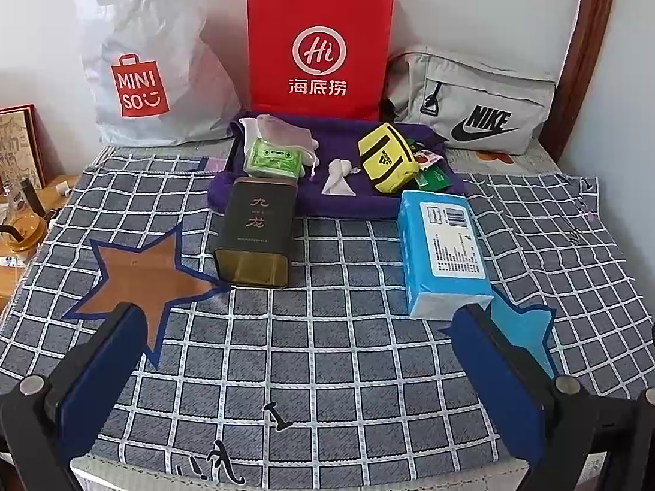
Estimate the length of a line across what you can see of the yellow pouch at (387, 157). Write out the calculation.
True span ≈ 7.7 cm
Opposite edges: (365, 172), (408, 145)
Apparent span = sqrt((408 - 365)^2 + (172 - 145)^2) = 51 px
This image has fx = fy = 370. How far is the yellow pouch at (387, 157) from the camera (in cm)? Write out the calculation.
Depth = focal length * true span / apparent span = 370 * 7.7 / 51 = 55.9 cm
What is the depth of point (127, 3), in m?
0.411
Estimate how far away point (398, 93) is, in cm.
63.2
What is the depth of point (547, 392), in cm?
6.2
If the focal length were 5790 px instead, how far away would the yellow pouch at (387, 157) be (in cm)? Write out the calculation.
Depth = focal length * true span / apparent span = 5790 * 7.7 / 51 = 874.2 cm
